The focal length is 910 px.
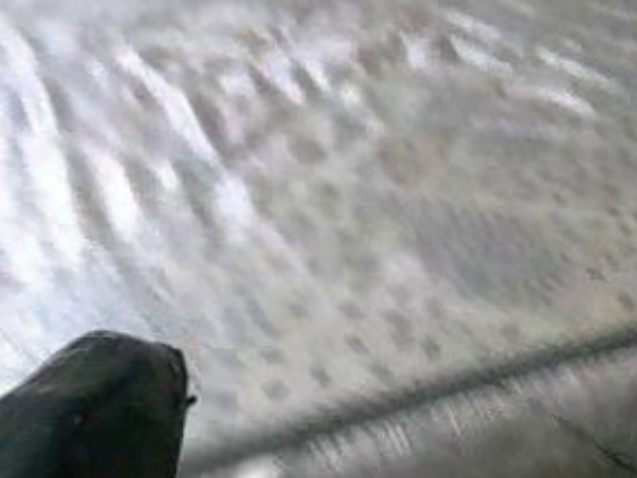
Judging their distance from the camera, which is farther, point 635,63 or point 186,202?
point 635,63

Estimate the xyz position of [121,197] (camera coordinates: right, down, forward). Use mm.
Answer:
(-89, -18, 432)

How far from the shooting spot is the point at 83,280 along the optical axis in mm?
365

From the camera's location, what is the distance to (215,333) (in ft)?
1.071

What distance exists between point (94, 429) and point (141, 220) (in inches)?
13.37

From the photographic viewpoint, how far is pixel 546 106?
1.770 ft

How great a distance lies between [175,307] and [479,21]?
0.462 m

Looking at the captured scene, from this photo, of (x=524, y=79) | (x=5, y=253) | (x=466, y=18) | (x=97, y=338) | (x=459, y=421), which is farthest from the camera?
(x=466, y=18)

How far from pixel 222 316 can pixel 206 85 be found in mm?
274

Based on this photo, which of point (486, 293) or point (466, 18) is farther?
point (466, 18)

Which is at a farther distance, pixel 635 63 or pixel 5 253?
pixel 635 63

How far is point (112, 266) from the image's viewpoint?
373mm

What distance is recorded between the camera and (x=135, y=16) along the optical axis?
0.730 meters

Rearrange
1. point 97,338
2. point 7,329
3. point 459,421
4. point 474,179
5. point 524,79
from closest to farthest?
point 97,338 → point 459,421 → point 7,329 → point 474,179 → point 524,79

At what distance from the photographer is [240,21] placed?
2.359 feet

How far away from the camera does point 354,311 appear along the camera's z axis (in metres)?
0.337

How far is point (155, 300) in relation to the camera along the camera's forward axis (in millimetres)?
348

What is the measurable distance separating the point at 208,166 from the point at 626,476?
0.256 meters

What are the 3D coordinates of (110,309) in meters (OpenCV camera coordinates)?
(-0.076, 0.027, 0.344)

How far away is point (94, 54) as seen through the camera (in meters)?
0.639

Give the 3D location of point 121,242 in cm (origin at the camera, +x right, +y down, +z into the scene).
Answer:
(-8.1, 0.2, 39.3)

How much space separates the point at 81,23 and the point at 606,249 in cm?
48.1

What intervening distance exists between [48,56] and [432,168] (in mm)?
312
